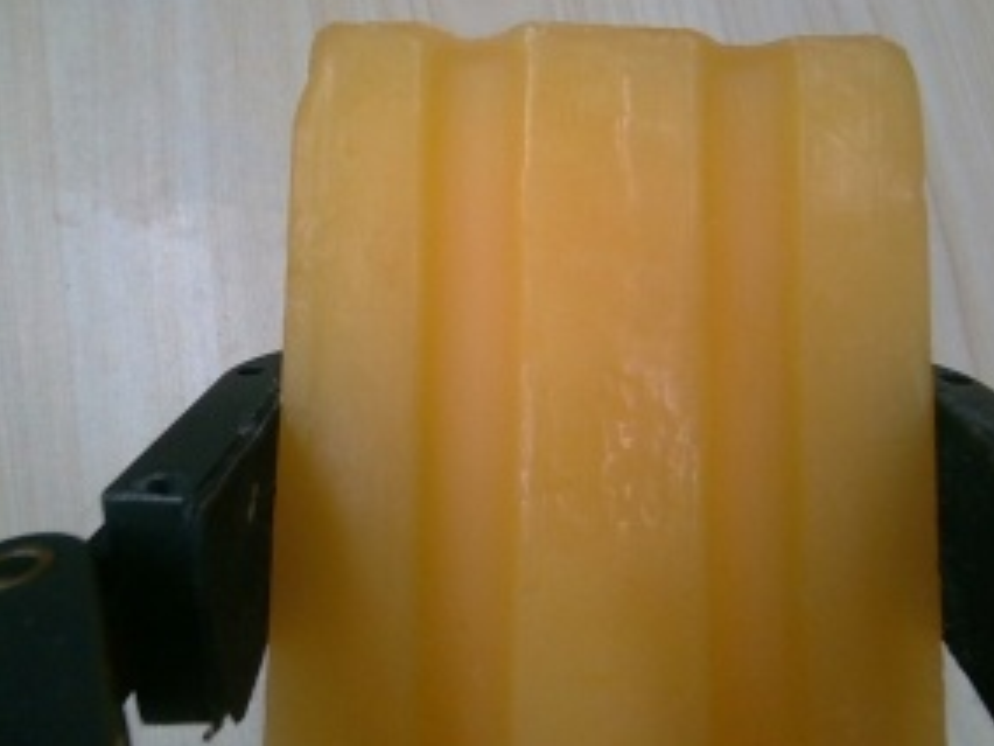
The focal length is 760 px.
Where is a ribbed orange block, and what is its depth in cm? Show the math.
Location: (607, 390)
Opposite edges: (285, 388), (932, 388)
Size in pixels = 932 - 285 = 647 px
True size ≈ 6.6 cm
Depth = focal length * true size / size in pixels = 760 * 6.6 / 647 = 7.8 cm
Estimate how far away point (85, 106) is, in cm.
23.6
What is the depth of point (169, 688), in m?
0.068
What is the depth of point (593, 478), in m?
0.074
